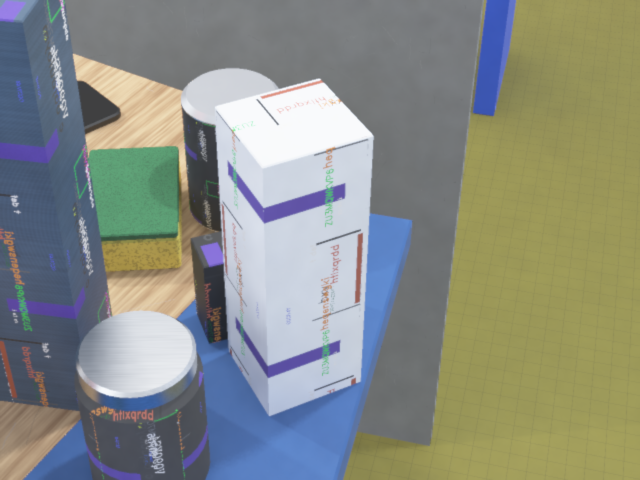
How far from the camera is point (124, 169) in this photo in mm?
879

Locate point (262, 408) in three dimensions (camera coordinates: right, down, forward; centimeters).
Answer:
(-3.8, 11.1, 74.5)

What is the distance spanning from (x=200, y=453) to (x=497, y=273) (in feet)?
4.00

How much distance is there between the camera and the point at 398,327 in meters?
1.43

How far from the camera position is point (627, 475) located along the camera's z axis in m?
1.53

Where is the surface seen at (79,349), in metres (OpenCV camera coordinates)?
(-0.136, 0.062, 0.635)

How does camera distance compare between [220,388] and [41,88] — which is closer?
[41,88]

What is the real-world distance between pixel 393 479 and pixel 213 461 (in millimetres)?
843

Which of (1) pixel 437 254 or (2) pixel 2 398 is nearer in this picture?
(2) pixel 2 398

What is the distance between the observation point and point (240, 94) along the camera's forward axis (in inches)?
32.65

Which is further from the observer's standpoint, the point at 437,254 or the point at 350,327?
the point at 437,254

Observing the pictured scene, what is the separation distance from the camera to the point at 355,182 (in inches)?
25.43

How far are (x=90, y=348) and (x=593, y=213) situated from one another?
4.771 feet

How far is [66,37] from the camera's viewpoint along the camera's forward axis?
0.61m

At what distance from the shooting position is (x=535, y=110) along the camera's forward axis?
219.4 cm

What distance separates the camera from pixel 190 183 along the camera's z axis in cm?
86.5

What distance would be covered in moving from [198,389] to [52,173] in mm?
146

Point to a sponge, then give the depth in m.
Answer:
(138, 206), 0.845 m
